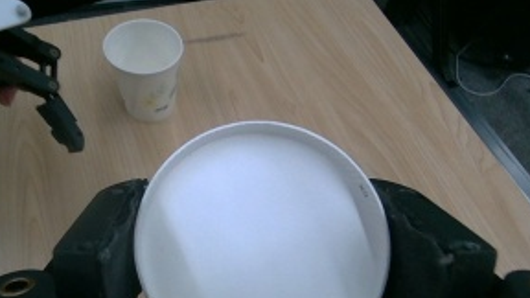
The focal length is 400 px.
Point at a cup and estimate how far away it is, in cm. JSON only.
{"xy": [142, 43], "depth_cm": 38.8}
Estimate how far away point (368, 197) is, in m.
0.083
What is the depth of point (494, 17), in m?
1.293
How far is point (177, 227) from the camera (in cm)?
8.5
